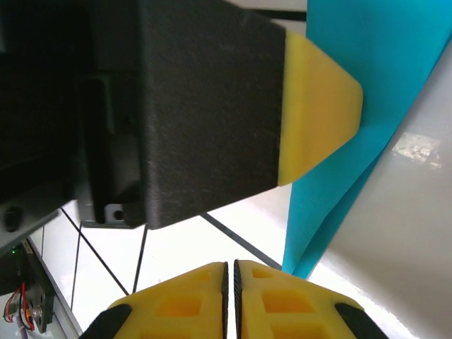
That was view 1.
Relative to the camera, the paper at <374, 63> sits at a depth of 0.09 m.
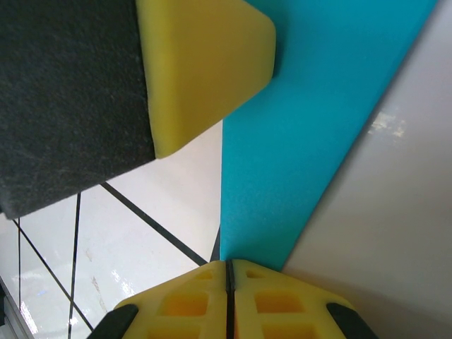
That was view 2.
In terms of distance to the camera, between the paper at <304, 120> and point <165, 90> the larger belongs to the paper at <304, 120>.
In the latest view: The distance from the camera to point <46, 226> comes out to 0.20 m.
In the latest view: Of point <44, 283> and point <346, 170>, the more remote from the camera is point <44, 283>.
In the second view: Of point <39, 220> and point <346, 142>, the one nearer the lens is point <346, 142>.
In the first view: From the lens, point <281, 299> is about 0.07 m away.
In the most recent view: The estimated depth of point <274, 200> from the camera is 0.08 m.
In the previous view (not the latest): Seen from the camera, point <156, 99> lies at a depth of 0.06 m.
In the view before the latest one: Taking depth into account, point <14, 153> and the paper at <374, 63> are 0.10 m apart.
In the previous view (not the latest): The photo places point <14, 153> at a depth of 0.05 m.
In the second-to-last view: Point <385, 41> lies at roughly 0.09 m from the camera.
